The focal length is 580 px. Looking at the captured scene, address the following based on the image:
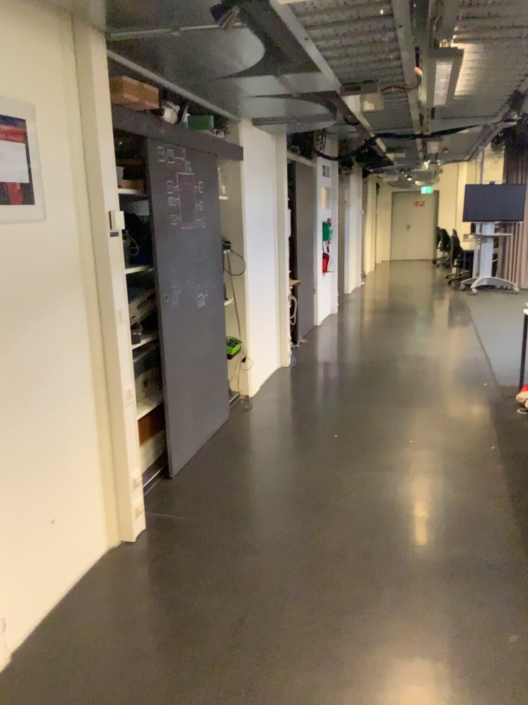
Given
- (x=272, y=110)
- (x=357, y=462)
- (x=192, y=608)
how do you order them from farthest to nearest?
1. (x=272, y=110)
2. (x=357, y=462)
3. (x=192, y=608)

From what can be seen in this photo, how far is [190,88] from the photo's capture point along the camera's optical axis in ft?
10.3

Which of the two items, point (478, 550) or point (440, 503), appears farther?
point (440, 503)

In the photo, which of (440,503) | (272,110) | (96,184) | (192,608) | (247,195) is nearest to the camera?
(192,608)

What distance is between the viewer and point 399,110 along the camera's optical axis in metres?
3.58

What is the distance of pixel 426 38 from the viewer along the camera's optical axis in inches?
89.2

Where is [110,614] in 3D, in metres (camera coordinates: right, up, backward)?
(-0.60, -1.02, -2.26)

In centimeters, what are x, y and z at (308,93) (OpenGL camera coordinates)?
(25, 150, -342)

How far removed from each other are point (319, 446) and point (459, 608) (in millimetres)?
1683

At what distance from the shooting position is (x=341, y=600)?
7.54ft

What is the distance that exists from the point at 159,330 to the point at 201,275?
67 cm

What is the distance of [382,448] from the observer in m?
3.75

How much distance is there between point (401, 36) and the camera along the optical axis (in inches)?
86.6

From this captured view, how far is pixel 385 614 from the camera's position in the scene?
2.21 m

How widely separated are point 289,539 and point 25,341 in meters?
1.49

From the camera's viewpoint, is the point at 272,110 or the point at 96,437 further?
the point at 272,110

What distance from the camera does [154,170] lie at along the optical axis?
9.91 feet

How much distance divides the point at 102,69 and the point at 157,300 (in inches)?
48.6

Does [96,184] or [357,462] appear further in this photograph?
[357,462]

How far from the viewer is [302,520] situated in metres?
2.91

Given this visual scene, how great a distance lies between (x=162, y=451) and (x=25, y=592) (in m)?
1.47

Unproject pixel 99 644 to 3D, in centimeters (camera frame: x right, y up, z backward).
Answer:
(-60, -106, -210)

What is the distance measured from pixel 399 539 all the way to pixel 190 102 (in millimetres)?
2665
